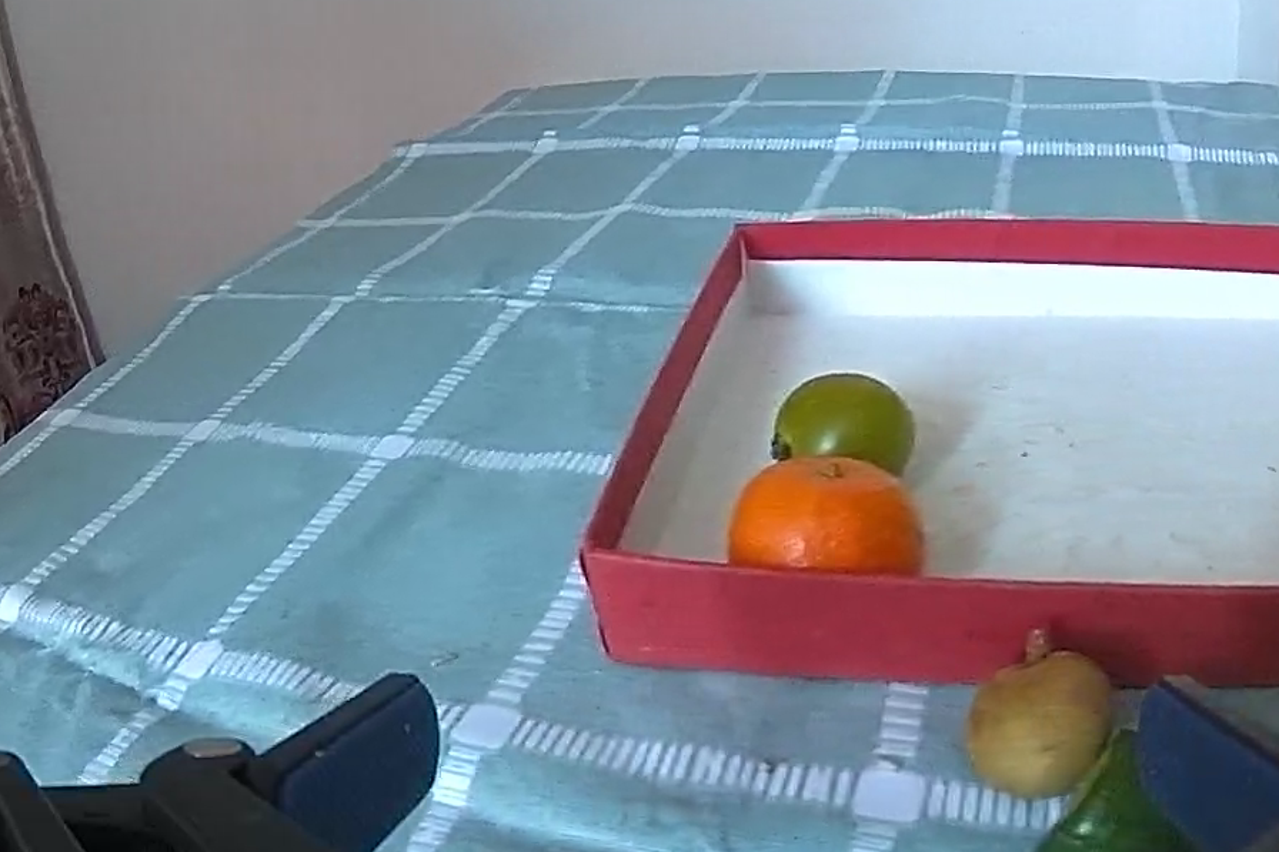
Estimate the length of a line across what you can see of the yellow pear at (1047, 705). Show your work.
Real span ~ 3.0 cm
Endpoints: (999, 790), (1078, 653)
Apparent span = sqrt((1078 - 999)**2 + (790 - 653)**2) = 158 px
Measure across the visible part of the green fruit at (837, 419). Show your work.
Real span ~ 3.6 cm
Endpoints: (777, 412), (913, 429)
Apparent span = sqrt((913 - 777)**2 + (429 - 412)**2) = 137 px
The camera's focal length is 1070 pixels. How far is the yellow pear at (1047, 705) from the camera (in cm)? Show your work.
Depth = focal length * real span / apparent span = 1070 * 3.0 / 158 = 20.3 cm
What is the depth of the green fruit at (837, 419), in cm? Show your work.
Depth = focal length * real span / apparent span = 1070 * 3.6 / 137 = 28.1 cm
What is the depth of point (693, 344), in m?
0.317
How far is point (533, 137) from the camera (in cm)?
61.8
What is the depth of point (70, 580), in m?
0.276
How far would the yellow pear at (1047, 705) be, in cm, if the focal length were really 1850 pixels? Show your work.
Depth = focal length * real span / apparent span = 1850 * 3.0 / 158 = 35.1 cm
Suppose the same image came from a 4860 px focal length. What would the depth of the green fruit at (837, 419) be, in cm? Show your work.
Depth = focal length * real span / apparent span = 4860 * 3.6 / 137 = 127.7 cm
